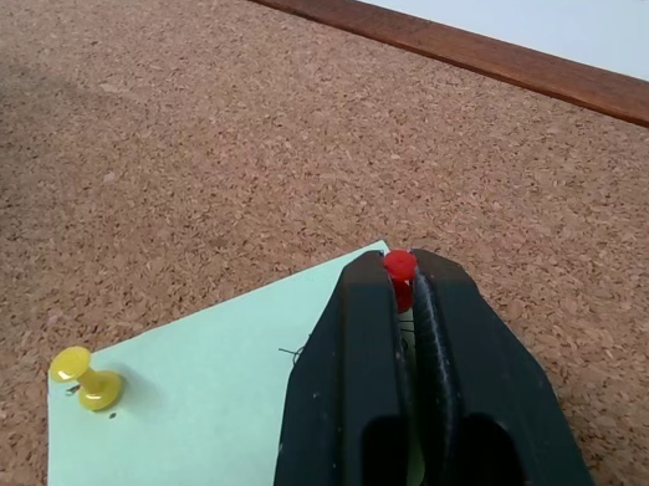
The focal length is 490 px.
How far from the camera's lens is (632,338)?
0.09m

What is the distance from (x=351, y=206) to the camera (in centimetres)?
12.0

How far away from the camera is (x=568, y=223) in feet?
0.36

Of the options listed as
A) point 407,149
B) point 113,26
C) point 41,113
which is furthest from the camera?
point 113,26

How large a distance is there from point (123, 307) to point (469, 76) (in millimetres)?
119

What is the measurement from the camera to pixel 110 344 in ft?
0.34

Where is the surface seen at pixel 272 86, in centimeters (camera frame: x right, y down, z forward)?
(-1.6, -5.0, 15.5)

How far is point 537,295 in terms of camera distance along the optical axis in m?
0.10

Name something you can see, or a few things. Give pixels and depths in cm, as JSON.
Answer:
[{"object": "red pushpin", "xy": [398, 264], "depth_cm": 9.3}, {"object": "green note", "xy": [223, 404], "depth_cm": 9.3}]

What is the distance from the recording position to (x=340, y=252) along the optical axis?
0.11m

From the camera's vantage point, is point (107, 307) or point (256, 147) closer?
point (107, 307)

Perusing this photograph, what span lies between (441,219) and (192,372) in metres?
0.07

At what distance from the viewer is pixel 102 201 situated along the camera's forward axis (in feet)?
0.43

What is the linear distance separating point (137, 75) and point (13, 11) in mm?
91

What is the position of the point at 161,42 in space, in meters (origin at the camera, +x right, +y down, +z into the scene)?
(-0.061, -0.075, 0.180)

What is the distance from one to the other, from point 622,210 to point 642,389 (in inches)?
1.74

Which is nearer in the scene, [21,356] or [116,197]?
[21,356]

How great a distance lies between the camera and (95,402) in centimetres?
9.4
